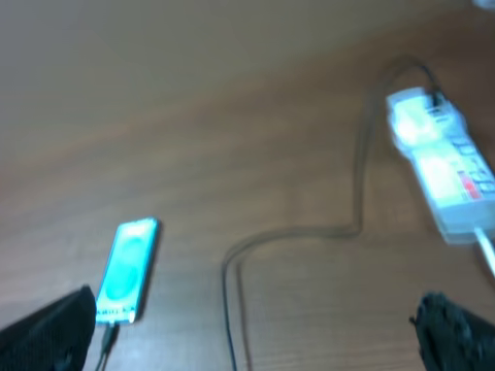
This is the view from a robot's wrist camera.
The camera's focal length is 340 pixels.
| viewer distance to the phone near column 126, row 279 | 17.2in |
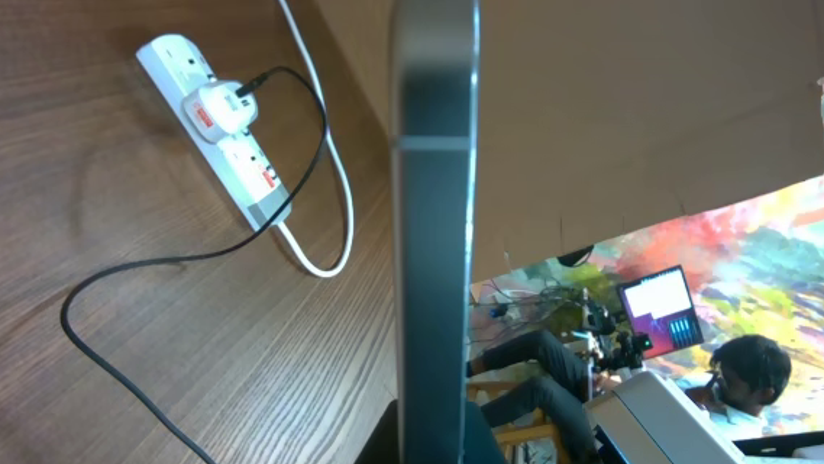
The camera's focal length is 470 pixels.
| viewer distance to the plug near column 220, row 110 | 17.0in |
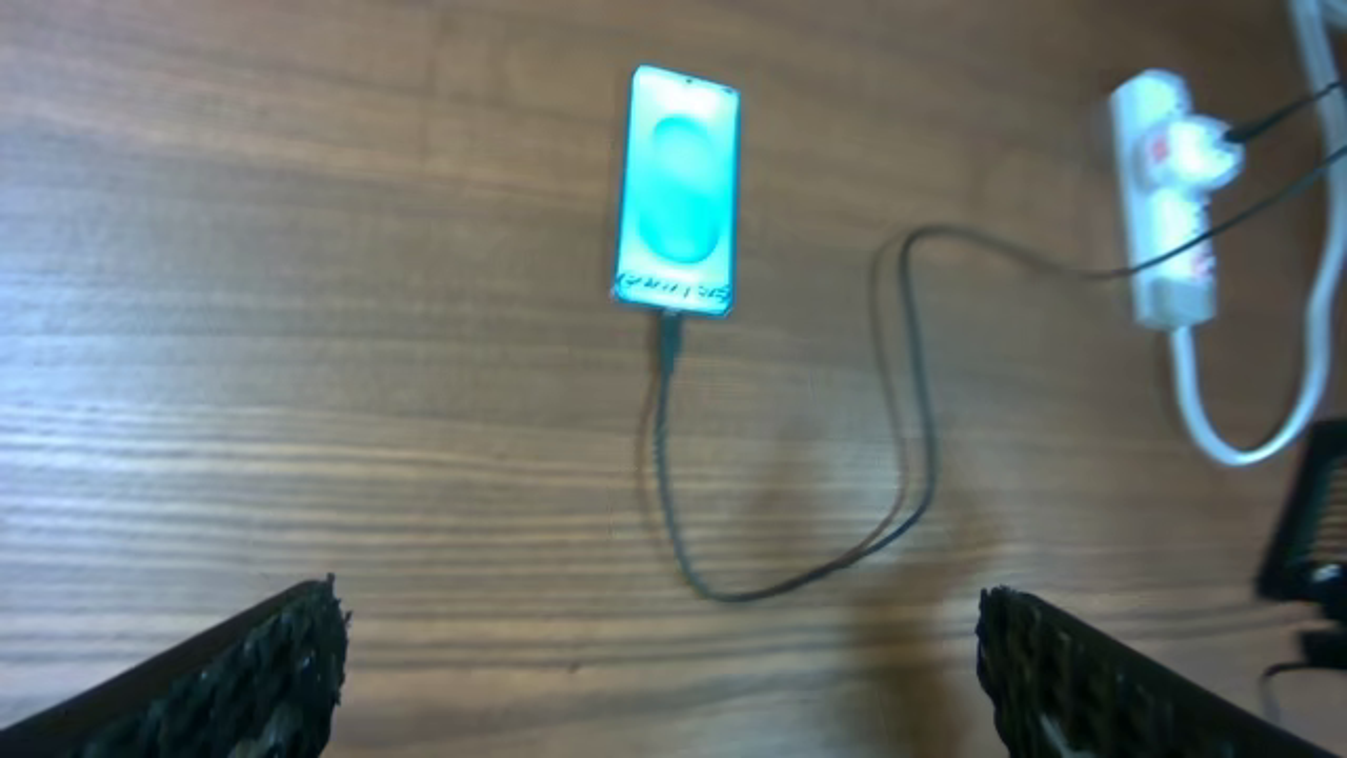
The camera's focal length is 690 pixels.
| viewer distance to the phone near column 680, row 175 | 15.7in |
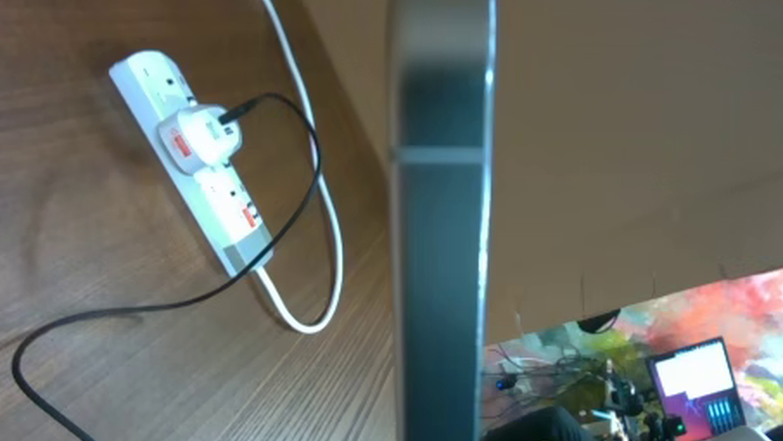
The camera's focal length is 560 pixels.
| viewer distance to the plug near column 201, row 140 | 17.9in |
